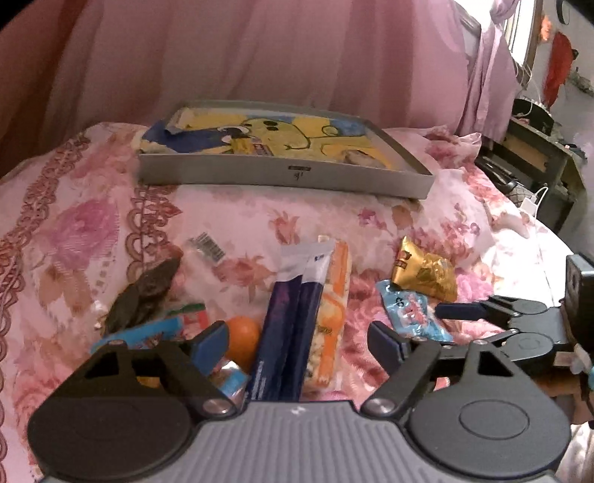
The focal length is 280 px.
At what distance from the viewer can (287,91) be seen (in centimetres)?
55.0

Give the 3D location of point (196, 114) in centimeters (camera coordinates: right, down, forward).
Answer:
(-17.3, -22.0, 42.1)

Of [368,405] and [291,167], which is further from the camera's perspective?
[291,167]

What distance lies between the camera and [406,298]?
0.265m

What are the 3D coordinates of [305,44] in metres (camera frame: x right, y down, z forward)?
(0.017, -0.412, 0.471)

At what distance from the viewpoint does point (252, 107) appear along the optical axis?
1.494 feet

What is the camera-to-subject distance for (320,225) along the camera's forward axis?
266mm

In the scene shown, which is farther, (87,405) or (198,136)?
(198,136)

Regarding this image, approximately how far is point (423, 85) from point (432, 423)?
24.84 inches

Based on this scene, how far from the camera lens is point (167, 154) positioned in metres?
0.242

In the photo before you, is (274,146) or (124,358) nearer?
(124,358)

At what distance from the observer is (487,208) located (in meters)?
0.430

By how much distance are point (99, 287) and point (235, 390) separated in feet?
0.406

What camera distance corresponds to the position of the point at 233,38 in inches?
16.84

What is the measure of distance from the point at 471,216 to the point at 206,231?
390 mm

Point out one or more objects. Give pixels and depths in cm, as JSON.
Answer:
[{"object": "navy packet", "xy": [288, 328], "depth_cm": 17.2}]

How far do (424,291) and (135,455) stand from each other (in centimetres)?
30.5

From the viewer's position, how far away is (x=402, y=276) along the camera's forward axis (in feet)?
0.897
